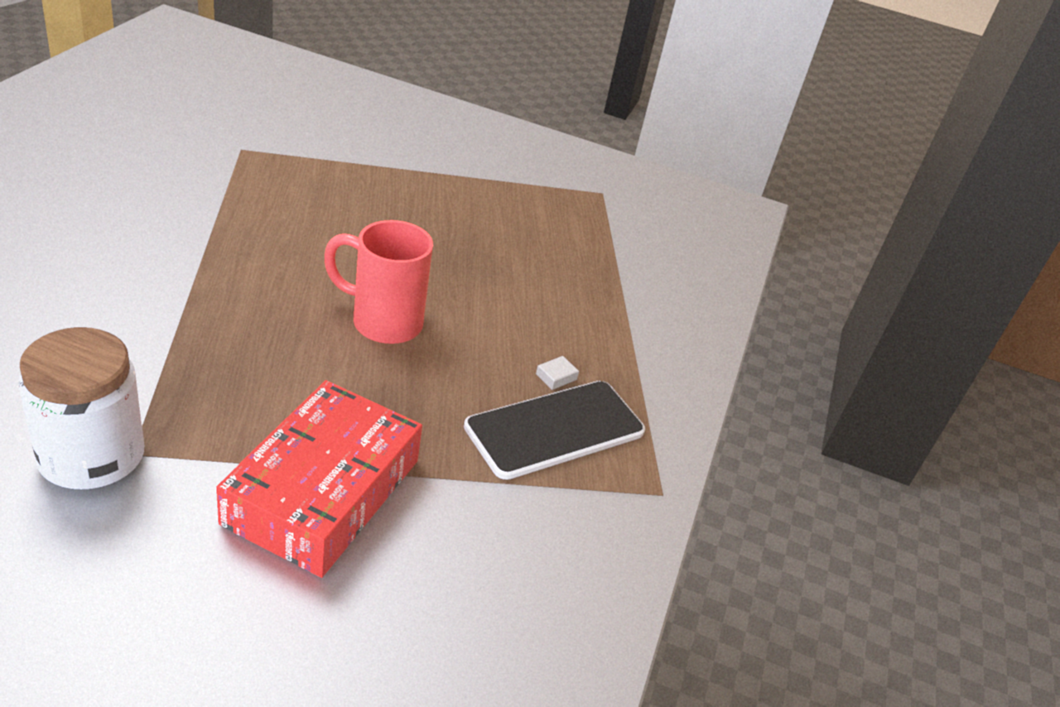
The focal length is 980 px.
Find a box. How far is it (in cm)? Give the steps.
Location: (319, 477)
Opposite edges: (258, 545), (374, 403)
Size in pixels = sqrt((374 - 258)^2 + (545 - 403)^2) = 183 px
Real size: about 14.5 cm
Depth = focal length * real size / size in pixels = 980 * 14.5 / 183 = 77.7 cm
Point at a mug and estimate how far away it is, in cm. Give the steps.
Location: (387, 281)
Opposite edges: (368, 337), (382, 221)
Size in pixels = sqrt((382 - 368)^2 + (337 - 221)^2) = 117 px
Real size: about 10.9 cm
Depth = focal length * real size / size in pixels = 980 * 10.9 / 117 = 91.3 cm
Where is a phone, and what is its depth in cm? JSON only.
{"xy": [552, 429], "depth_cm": 86.2}
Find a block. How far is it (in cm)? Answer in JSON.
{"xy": [557, 372], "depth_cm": 91.5}
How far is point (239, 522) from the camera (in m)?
0.721
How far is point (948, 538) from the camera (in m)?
2.121
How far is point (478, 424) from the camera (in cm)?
85.1
